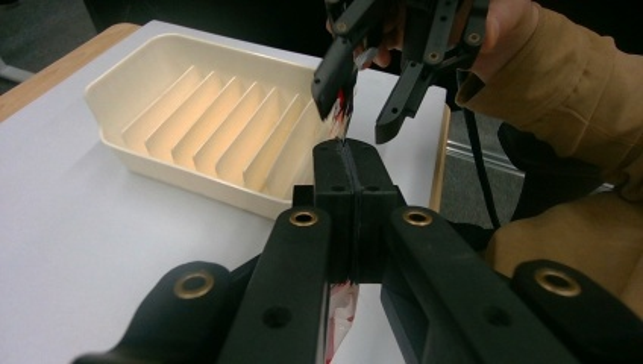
(1) Where along the depth axis is the surface at [208, 100], counting from the camera?
[a] 214 millimeters
[b] 377 millimeters
Solution: b
(2) Where along the depth axis is the surface at [540, 56], counting from the camera?
[a] 277 millimeters
[b] 595 millimeters
[c] 129 millimeters
Solution: a
(3) Where along the depth axis is the surface at [193, 208], counting from the camera?
[a] 1531 millimeters
[b] 554 millimeters
[c] 921 millimeters
[d] 333 millimeters
Solution: d
(4) Where along the depth axis is the surface at [543, 18], counting from the camera?
[a] 267 millimeters
[b] 569 millimeters
Solution: a
(5) Where along the depth axis is the surface at [149, 264], counting from the camera?
[a] 424 millimeters
[b] 295 millimeters
[c] 205 millimeters
Solution: b
